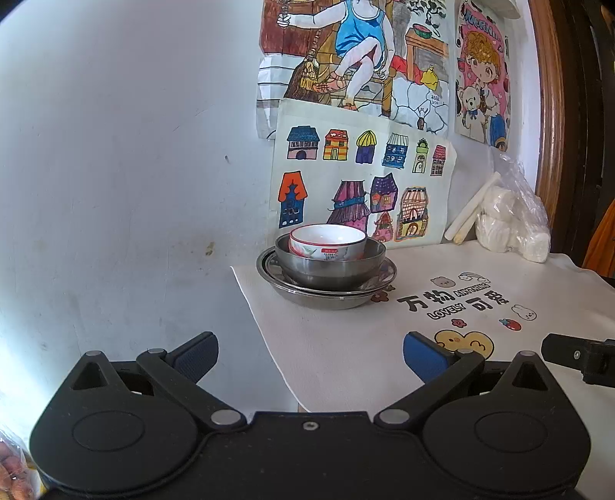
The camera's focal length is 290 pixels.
> What distance separates the point at (303, 286) from the camera? Roughly is fine.
~30 cm
> Let me know the depth of the point at (288, 132). Roughly is fine.
~36 cm
> the depth at the point at (482, 474)? Roughly is fine.
~4 cm
> Work out how far the point at (288, 132) is from the point at (314, 287). Roughly is fine.
~21 cm
> Need depth of the point at (522, 237) from the camera. Roughly is fine.
~51 cm
> Now find how far the point at (482, 474) is from the point at (303, 286). Roughly is fine.
~27 cm
> Guess how far the point at (188, 67) is from the lens. Roughly is fine.
~27 cm
> Would you say the point at (314, 287) lies more than 70 cm from where the camera is? True or false?
False
